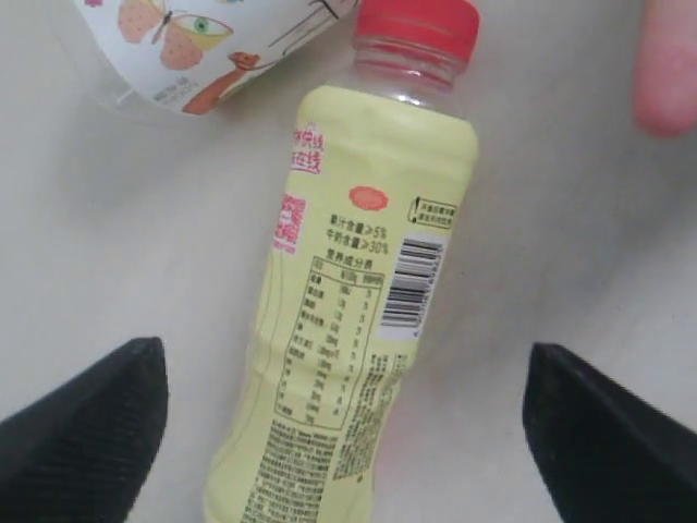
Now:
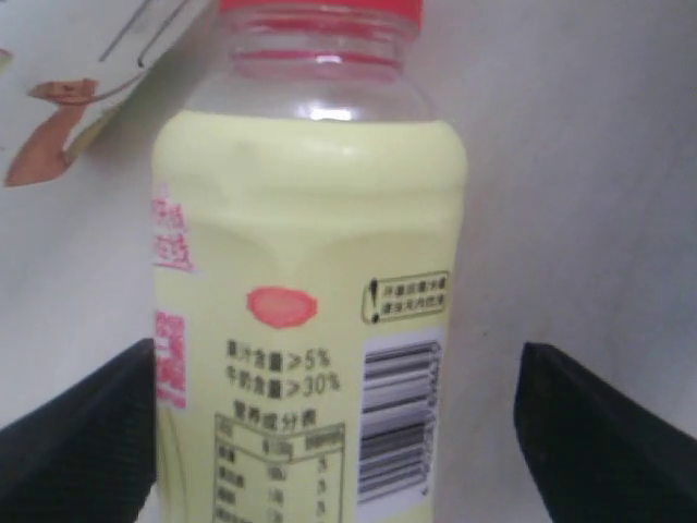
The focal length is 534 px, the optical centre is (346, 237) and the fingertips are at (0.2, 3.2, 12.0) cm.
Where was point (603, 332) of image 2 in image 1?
[536, 286]
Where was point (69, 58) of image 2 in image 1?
[256, 40]
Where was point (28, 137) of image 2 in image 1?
[211, 83]
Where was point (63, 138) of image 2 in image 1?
[223, 89]
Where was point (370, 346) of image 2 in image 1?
[407, 235]
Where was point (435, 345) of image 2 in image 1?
[440, 248]
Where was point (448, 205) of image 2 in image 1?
[465, 169]
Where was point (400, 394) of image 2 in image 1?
[415, 270]
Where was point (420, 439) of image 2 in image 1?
[420, 300]
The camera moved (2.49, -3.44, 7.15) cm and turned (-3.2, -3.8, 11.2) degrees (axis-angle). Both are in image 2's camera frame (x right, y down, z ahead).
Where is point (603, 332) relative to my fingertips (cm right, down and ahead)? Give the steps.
Match in image 1: (536, 286)
Lens distortion: small
Without the rotation = (536, 286) rotated by (3.2, 3.8, -11.2) degrees = (580, 215)
Parallax in y = 215 − 332 = -117 px
Pixels from centre = 215 − 237 = -22 px
Depth = (focal length × move down − pixels from centre × move ahead) ÷ parallax = (534 × (-3.44) − (-22) × 7.15) ÷ (-117) = (-1836.96 − (-157.3)) ÷ (-117) = -1679.66 ÷ (-117) = 14.4 cm
Right of the camera = (x − centre x) × depth ÷ focal length = (603 − 346) × 14.4 ÷ 534 = 6.9 cm
Down from the camera = (y − centre y) × depth ÷ focal length = (332 − 237) × 14.4 ÷ 534 = 2.6 cm
From the fingertips = (right, down, depth) − fingertips = (6.9, 2.6, 14.4) − (0.2, 3.2, 12.0) = (6.7, -0.6, 2.4) cm
Would the fingertips close on that exact spot? no
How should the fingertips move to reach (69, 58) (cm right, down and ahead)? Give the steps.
Match in image 1: (256, 40)
Lens distortion: small
Without the rotation = (256, 40) rotated by (3.2, 3.8, -11.2) degrees = (251, 26)
Parallax in x = 251 − 69 = 182 px
Pixels from centre = 251 − 346 = -95 px
Depth = (focal length × move right − pixels from centre × move ahead) ÷ parallax = (534 × 2.49 − (-95) × 7.15) ÷ 182 = (1329.66 − (-679.25)) ÷ 182 = 2008.91 ÷ 182 = 11.0 cm
Right of the camera = (x − centre x) × depth ÷ focal length = (69 − 346) × 11.0 ÷ 534 = -5.7 cm
Down from the camera = (y − centre y) × depth ÷ focal length = (58 − 237) × 11.0 ÷ 534 = -3.7 cm
From the fingertips = (right, down, depth) − fingertips = (-5.7, -3.7, 11.0) − (0.2, 3.2, 12.0) = (-5.9, -6.9, -1.0) cm
Would the fingertips close on that exact spot? no
